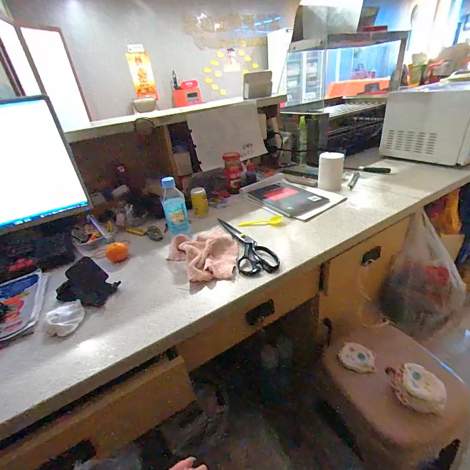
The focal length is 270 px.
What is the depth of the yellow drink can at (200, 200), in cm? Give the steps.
Edges: (197, 187), (202, 217)
True size ≈ 9.6 cm
Size in the image = √((202 − 197)² + (217 − 187)²) = 30 px
Depth = focal length × true size / size in the image = 270 × 9.6 / 30 = 86.4 cm
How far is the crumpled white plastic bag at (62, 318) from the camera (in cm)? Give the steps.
Edges: (45, 331), (85, 309)
True size ≈ 8.9 cm
Size in the image = √((85 − 45)² + (331 − 309)²) = 46 px
Depth = focal length × true size / size in the image = 270 × 8.9 / 46 = 52.2 cm
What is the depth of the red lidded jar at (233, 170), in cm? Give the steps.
Edges: (231, 152), (237, 193)
True size ≈ 15.3 cm
Size in the image = √((237 − 231)² + (193 − 152)²) = 41 px
Depth = focal length × true size / size in the image = 270 × 15.3 / 41 = 100.8 cm
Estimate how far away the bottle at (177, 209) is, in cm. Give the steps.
Edges: (168, 176), (179, 234)
True size ≈ 15.9 cm
Size in the image = √((179 − 168)² + (234 − 176)²) = 59 px
Depth = focal length × true size / size in the image = 270 × 15.9 / 59 = 72.8 cm
